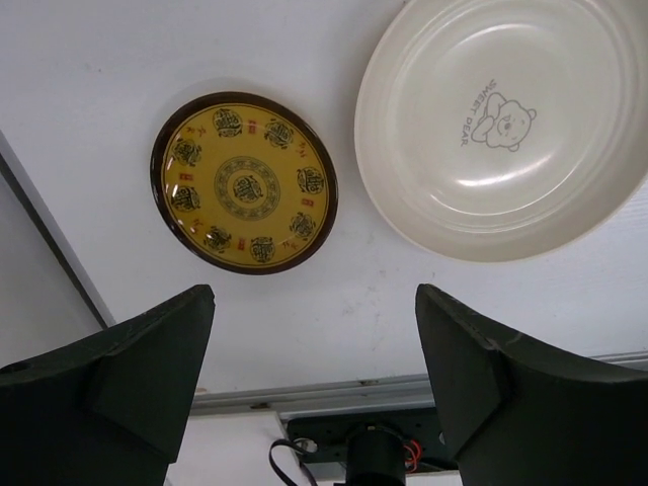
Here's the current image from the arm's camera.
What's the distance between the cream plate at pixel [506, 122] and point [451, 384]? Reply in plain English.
Around 22.1 cm.
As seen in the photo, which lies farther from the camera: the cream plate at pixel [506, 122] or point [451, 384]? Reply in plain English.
The cream plate at pixel [506, 122] sits farther back.
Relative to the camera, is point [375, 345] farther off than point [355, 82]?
Yep.
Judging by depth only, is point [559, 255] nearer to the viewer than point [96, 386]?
Nope.
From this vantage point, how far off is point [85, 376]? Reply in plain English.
Estimated at 7.2 cm.
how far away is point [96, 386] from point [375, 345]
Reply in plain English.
Approximately 33.4 cm.
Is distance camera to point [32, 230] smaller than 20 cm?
Nope.
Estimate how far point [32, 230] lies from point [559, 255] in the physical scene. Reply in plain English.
Best guess: 52.5 cm.
